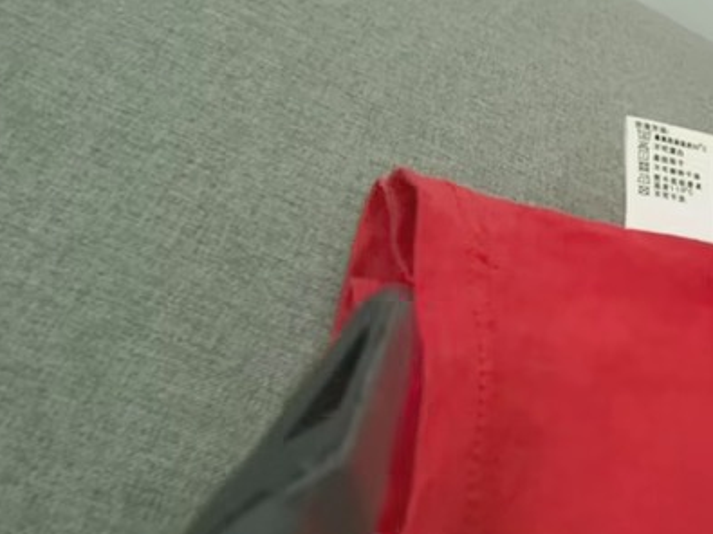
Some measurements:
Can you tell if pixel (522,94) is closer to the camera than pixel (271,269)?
Nope.
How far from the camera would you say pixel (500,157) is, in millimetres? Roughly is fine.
242
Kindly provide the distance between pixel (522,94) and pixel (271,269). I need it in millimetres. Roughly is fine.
118
